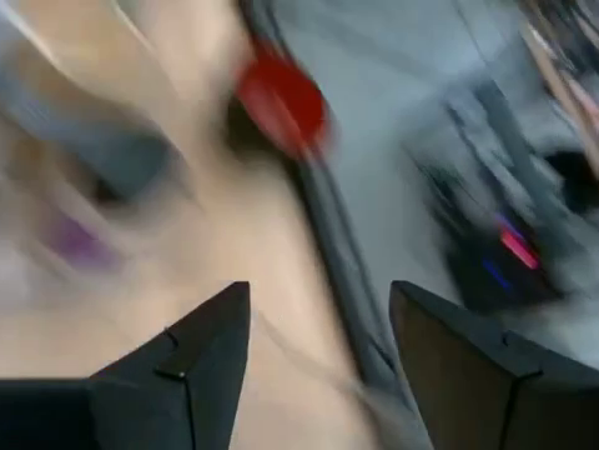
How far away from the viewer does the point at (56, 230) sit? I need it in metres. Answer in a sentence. Seen from the camera, the point at (56, 230) lies at a depth of 0.248 meters.
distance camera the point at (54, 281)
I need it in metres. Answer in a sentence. The camera sees the point at (54, 281) at a depth of 0.237 meters.
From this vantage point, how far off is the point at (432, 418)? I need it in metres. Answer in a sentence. The camera is separated from the point at (432, 418) by 0.084 meters.
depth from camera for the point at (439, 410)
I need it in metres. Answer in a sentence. The distance between the lens and the point at (439, 410) is 0.080 meters.
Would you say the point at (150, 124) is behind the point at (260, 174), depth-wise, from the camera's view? Nope.
